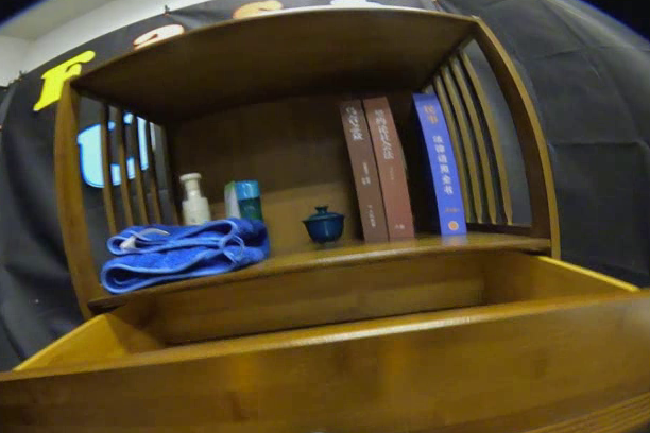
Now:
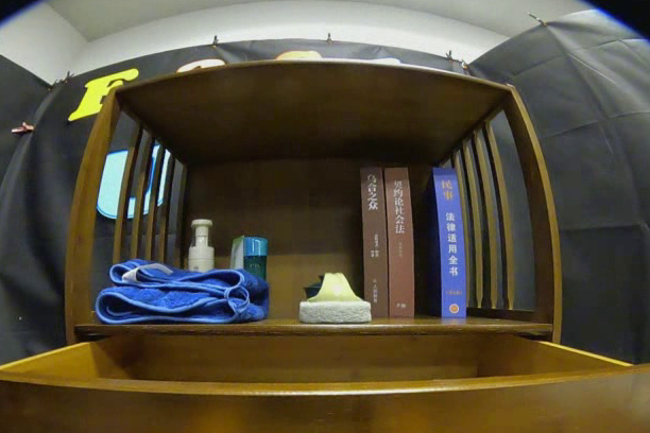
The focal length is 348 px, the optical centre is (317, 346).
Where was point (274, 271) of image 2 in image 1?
[270, 209]
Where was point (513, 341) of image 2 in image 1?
[512, 257]
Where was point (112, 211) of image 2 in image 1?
[98, 182]
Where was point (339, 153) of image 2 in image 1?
[316, 90]
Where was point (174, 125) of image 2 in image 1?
[142, 95]
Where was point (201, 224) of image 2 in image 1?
[189, 178]
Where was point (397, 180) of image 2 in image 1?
[378, 110]
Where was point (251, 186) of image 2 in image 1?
[232, 132]
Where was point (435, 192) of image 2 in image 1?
[419, 117]
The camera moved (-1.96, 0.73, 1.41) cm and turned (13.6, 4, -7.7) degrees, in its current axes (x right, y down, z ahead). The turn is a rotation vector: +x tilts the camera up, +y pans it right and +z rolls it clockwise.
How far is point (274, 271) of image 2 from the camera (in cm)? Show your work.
In image 1: (270, 209)
Lens distortion: too large to triangulate
Depth by eye ≈ 65.3 cm
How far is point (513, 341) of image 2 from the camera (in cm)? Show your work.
In image 1: (512, 257)
Lens distortion: too large to triangulate
Depth by eye ≈ 35.3 cm
